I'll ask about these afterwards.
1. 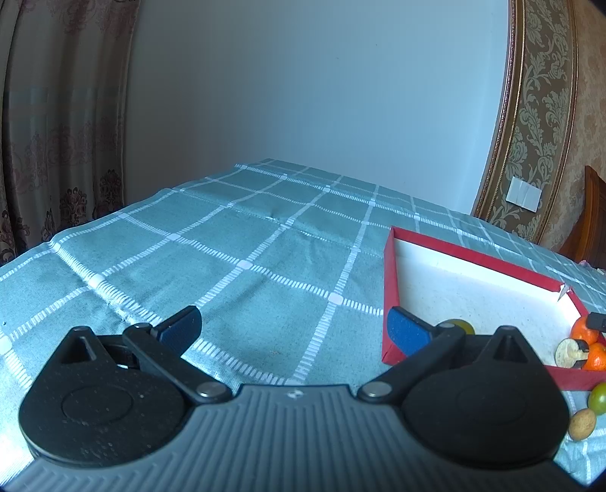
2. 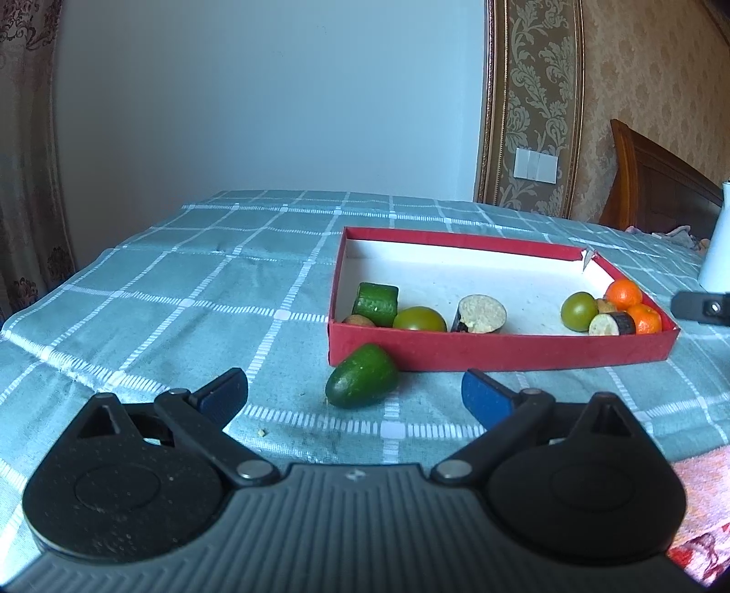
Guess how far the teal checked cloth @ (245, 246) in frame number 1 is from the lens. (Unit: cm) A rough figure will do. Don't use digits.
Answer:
twenty-nine centimetres
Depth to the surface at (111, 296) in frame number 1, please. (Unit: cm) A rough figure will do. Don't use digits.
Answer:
eighteen centimetres
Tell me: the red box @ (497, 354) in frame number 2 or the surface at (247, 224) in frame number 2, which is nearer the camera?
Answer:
the red box @ (497, 354) in frame number 2
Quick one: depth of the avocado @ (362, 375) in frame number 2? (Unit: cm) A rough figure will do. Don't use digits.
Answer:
seventeen centimetres
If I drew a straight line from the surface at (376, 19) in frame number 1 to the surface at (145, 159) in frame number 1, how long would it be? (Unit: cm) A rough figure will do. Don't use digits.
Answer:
eighty-nine centimetres
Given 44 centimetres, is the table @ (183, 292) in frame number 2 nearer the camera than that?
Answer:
yes
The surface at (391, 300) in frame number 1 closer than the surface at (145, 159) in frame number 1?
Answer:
yes
